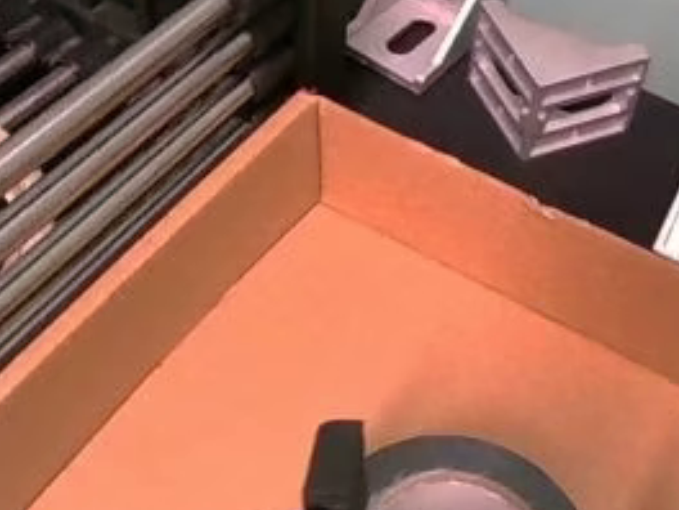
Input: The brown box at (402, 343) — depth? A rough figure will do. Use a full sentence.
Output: The brown box at (402, 343) appears at a camera distance of 27 cm.
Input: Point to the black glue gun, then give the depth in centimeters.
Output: I can't answer that: there isn't a black glue gun in the photo.
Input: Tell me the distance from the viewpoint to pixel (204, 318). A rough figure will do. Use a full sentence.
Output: Looking through the camera, pixel (204, 318) is about 27 cm away.
